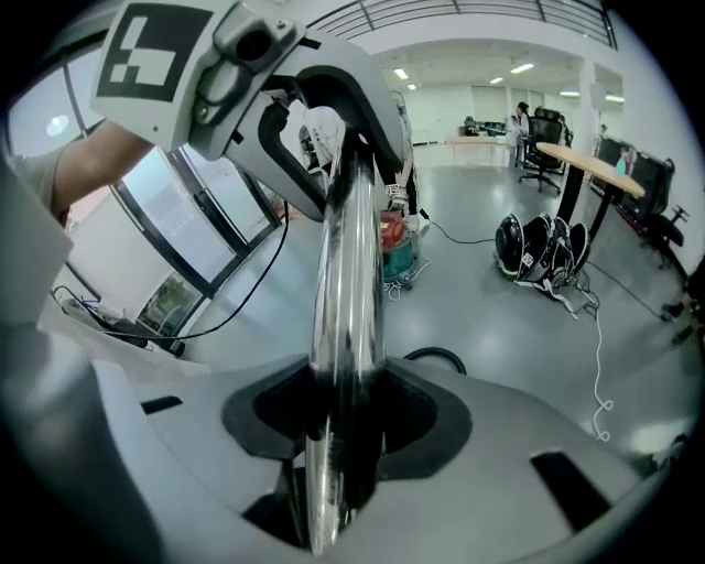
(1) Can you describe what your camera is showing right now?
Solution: I see a shiny metal tube held between the grey jaws of a gripper, with a bright indoor room behind it that has a smooth floor, large windows, a wooden-topped table, office chairs and some cables.
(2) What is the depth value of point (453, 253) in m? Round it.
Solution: Roughly 1.2 meters from the viewpoint.
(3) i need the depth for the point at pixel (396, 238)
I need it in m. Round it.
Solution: 1.0 meters, roughly.
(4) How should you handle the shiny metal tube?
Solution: Grip it firmly and squarely, since its smooth, rounded surface could slip or roll in the jaws.
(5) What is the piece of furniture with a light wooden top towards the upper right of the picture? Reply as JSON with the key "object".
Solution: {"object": "table"}
